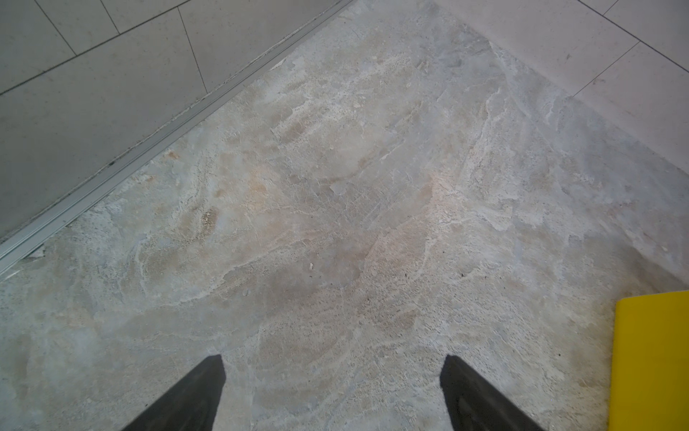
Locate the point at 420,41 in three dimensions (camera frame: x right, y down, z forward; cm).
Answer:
(11.8, -24.0, 34.0)

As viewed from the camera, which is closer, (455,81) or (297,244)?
(297,244)

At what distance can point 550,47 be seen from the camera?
0.35 m

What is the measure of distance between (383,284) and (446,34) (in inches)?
14.42

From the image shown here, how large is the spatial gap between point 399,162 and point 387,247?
9.2 centimetres

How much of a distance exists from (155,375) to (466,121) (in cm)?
37.8

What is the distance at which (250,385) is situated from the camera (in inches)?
6.59

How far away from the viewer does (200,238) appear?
7.67 inches

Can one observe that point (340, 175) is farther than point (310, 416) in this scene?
Yes

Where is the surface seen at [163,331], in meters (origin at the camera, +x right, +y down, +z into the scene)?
(-0.122, 0.071, 0.170)

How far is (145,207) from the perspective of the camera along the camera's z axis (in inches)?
7.74

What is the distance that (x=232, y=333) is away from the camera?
0.578 ft

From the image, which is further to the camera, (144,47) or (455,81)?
(455,81)

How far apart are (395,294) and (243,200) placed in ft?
0.50

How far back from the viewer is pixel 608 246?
26.8 cm

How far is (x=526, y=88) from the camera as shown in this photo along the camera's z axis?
0.34 meters

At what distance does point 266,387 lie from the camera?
16.9cm

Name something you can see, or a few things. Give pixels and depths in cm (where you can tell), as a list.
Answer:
- rail [111, 168]: 20.8 cm
- bin [652, 355]
